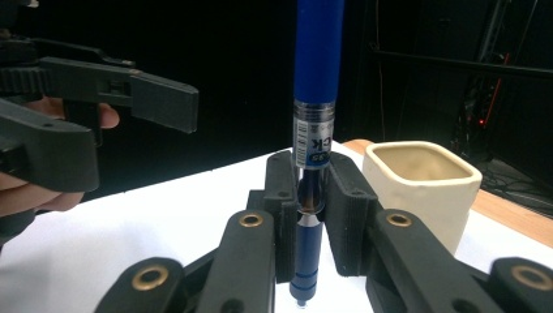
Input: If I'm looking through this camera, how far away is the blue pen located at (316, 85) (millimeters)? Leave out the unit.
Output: 67
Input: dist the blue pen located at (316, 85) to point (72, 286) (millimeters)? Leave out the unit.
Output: 309
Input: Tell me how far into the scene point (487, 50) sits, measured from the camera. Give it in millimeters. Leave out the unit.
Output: 1702
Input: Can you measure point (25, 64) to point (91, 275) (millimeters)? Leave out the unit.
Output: 208
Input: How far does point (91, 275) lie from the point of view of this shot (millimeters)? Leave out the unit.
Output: 271
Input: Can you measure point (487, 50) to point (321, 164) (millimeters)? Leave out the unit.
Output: 2157
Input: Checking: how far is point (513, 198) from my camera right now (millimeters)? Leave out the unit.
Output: 1558
